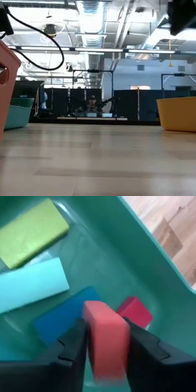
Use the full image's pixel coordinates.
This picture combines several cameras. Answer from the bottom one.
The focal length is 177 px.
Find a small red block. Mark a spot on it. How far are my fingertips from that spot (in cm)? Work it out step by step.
Where the fingertips would meet: at (101, 326), depth ≈ 11.0 cm
Small red block: at (134, 311), depth ≈ 16.9 cm
Ahead = object depth - fingertip depth = 16.9 - 11.0 = 5.9 cm
Right of the fingertips ≈ 3.8 cm
Down from the fingertips ≈ -0.4 cm
Straight-line distance = √(ahead² + right² + down²) = √(5.9² + 3.8² + (-0.4)²) = 7.0 cm
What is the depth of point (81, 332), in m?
0.082
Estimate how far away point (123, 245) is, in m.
0.159
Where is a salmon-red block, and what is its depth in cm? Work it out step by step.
Position in the image: (105, 338)
Edge pixels: (91, 342), (129, 336)
Size in the image = √((129 - 91)² + (342 - 336)²) = 38 px
True size ≈ 1.8 cm
Depth = focal length × true size / size in the image = 177 × 1.8 / 38 = 8.4 cm
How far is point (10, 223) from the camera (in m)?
0.136
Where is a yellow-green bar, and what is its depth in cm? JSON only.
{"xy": [27, 233], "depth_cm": 14.0}
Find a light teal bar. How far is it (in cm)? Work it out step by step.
Position in the image: (27, 290)
Edge pixels: (21, 268), (33, 302)
Size in the image = √((33 - 21)² + (302 - 268)²) = 36 px
True size ≈ 2.9 cm
Depth = focal length × true size / size in the image = 177 × 2.9 / 36 = 14.3 cm
